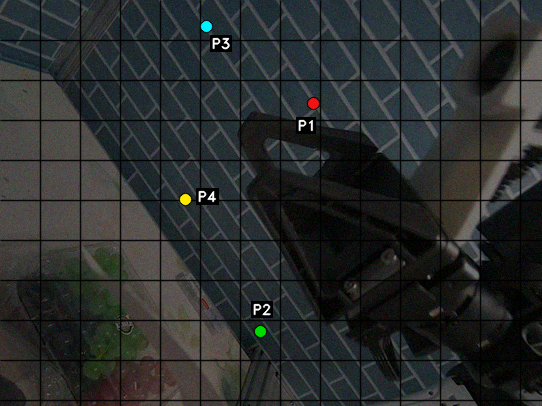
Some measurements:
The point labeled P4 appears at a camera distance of 70.7 centimeters.
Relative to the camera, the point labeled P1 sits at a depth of 64.3 centimeters.
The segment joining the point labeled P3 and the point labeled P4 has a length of 30.1 centimeters.
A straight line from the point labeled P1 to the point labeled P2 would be 43.7 centimeters long.
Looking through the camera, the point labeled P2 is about 72.1 centimeters away.
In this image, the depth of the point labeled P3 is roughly 65.3 centimeters.
